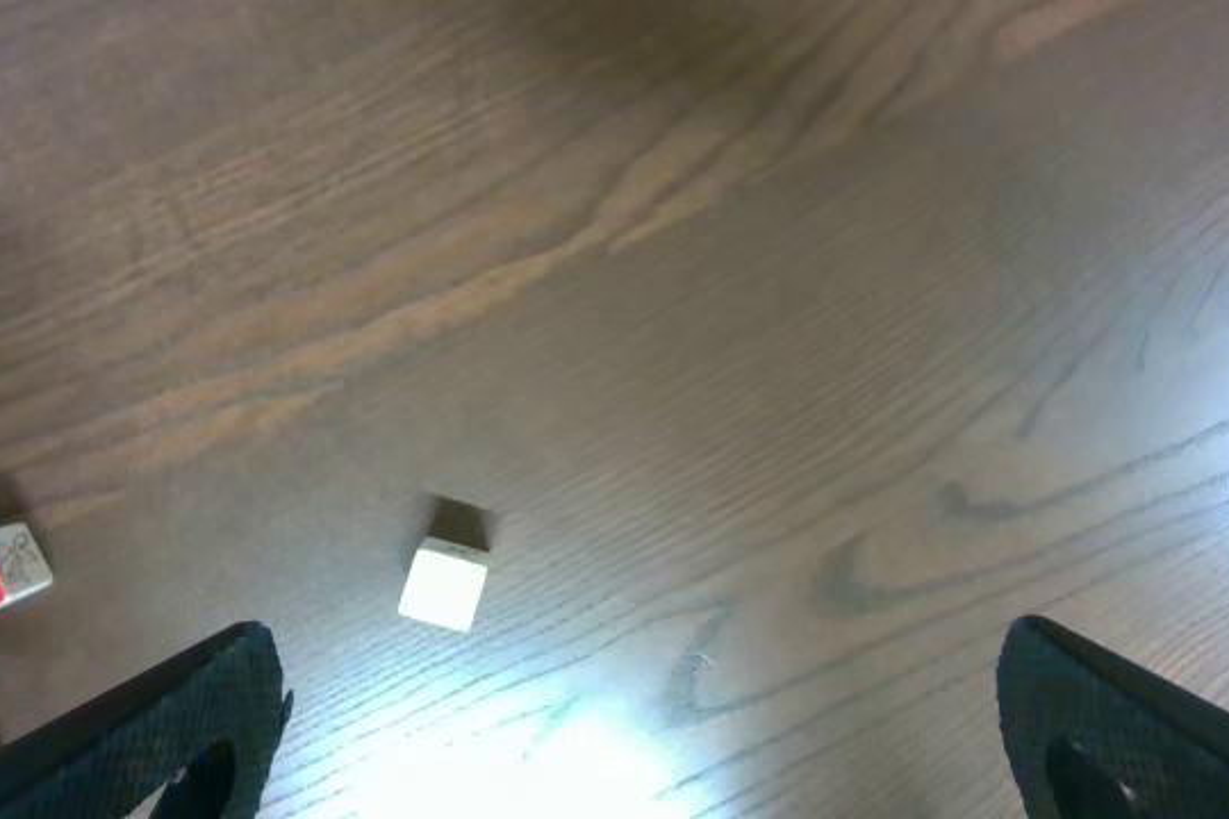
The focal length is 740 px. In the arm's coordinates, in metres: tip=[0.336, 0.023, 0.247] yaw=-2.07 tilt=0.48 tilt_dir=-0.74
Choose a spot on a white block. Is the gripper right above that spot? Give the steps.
White block: at (440, 592)
Going straight down, the gripper lands at: (563, 499)
Error right in the image ≈ -0.053 m
Error up in the image ≈ -0.036 m
Image right, in the arm's axes = (cos(yaw), sin(yaw)) = (cos(-2.07), sin(-2.07)) = (-0.479, -0.878)
Image up, in the arm's axes = (-sin(yaw), cos(yaw)) = (0.878, -0.479)
Move = error right × image right + error up × image up = -0.053 × (-0.479, -0.878) + (-0.036) × (0.878, -0.479) = (-0.006, 0.064) m
Target = tip + move = (0.336, 0.023) + (-0.006, 0.064) = (0.330, 0.087) m
Length of the move = √((-0.006)² + 0.064²) = 0.064 m
Lined up (within 0.02 m)? 0.064 ≥ 0.02, so no
